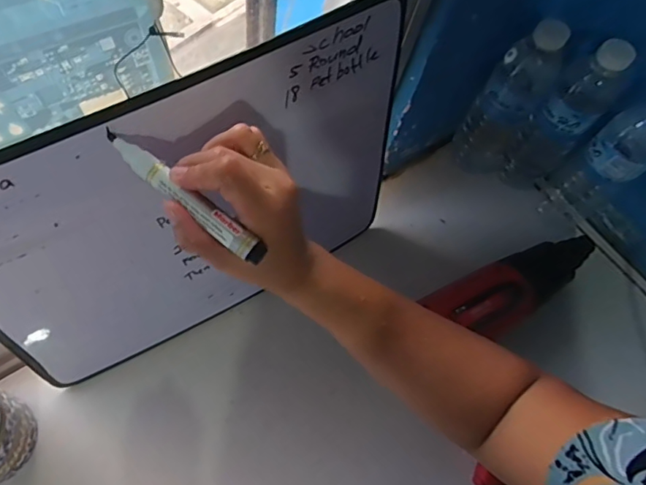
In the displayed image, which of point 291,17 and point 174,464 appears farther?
point 291,17

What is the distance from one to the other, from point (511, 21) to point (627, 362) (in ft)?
1.29

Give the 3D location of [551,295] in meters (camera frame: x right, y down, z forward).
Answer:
(0.256, 0.062, 0.615)

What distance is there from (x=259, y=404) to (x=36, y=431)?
223 millimetres

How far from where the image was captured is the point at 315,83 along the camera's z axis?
407 mm

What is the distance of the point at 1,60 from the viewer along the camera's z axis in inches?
10.14

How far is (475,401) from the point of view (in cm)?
38.5

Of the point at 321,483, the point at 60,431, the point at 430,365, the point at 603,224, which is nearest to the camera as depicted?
the point at 430,365

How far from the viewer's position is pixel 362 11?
0.39 meters

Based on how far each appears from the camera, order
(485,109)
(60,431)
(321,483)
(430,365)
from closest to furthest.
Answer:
(430,365)
(60,431)
(321,483)
(485,109)

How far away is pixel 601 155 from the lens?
559 millimetres

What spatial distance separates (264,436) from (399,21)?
41.2 centimetres

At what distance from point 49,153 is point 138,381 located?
286mm

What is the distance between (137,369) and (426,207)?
394 millimetres

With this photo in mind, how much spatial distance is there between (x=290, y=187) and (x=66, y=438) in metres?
0.35

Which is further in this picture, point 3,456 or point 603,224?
point 603,224

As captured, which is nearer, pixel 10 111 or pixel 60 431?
pixel 10 111

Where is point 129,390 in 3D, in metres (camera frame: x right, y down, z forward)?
(-0.199, 0.152, 0.503)

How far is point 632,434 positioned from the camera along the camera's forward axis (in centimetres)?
30.2

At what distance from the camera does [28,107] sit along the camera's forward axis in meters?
0.29

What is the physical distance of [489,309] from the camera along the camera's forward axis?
1.765ft

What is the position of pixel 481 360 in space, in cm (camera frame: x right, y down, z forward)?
(11.4, 8.7, 38.9)

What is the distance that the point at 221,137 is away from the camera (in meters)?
0.32
